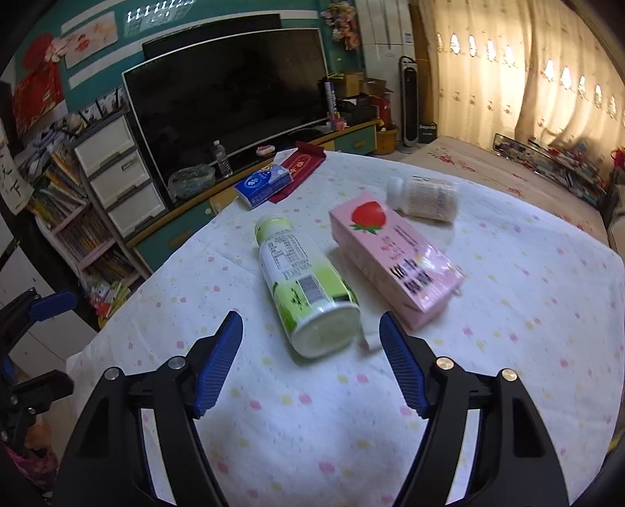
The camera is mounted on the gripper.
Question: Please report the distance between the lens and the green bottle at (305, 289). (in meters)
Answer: 0.158 meters

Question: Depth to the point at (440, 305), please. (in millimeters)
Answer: 157 millimeters

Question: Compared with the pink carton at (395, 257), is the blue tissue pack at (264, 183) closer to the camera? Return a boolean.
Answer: false

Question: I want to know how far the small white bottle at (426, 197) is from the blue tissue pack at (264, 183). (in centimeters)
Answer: 22.2 centimeters

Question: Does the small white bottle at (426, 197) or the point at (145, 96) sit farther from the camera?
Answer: the point at (145, 96)

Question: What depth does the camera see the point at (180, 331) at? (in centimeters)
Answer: 21.2 centimeters

